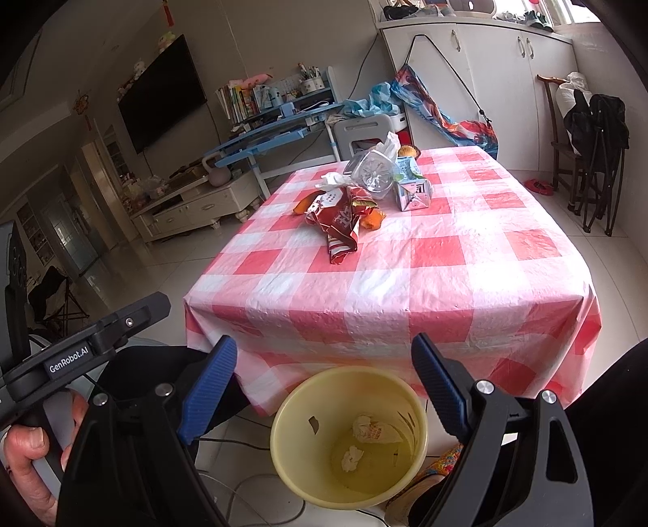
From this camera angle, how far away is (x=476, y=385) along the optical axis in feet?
0.218

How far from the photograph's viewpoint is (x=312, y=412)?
1.237 feet

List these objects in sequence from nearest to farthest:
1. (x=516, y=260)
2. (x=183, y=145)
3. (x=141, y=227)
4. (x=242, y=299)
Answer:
(x=516, y=260) → (x=242, y=299) → (x=183, y=145) → (x=141, y=227)

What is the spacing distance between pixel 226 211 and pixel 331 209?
1.529 m

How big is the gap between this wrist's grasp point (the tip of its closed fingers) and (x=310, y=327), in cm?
11.1

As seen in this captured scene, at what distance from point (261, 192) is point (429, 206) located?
61.29 inches

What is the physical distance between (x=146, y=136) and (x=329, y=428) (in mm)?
2740

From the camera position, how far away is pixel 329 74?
111.0 cm

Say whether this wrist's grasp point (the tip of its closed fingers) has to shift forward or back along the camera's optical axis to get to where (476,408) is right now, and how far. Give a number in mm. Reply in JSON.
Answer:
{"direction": "back", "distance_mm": 67}

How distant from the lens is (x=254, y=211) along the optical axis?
176.9 cm

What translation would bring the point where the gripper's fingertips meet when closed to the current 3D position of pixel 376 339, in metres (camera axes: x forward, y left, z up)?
(0.098, -0.049, -0.027)

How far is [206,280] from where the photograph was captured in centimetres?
32.4

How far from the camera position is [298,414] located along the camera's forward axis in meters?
0.349

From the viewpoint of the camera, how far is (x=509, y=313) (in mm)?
164

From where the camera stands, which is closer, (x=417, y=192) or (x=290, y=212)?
(x=417, y=192)

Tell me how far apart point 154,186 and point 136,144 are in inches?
24.75

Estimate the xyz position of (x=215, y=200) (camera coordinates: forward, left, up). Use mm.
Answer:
(1600, 768, 510)

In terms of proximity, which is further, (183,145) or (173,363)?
(183,145)

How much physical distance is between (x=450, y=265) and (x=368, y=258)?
8.7cm

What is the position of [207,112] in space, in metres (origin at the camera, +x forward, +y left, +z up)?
(1.518, 0.919, 1.266)

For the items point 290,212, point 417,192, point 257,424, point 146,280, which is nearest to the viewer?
point 417,192

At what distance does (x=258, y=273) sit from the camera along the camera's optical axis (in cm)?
30.1

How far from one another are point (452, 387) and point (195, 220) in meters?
2.092

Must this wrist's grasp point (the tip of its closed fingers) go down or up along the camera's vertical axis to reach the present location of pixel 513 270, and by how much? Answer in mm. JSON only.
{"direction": "up", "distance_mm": 39}

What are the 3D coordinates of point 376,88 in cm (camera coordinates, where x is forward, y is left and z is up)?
(98.4, -26.1, 92.3)

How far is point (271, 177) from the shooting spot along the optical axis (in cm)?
171.0

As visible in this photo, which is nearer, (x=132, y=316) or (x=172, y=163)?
(x=132, y=316)
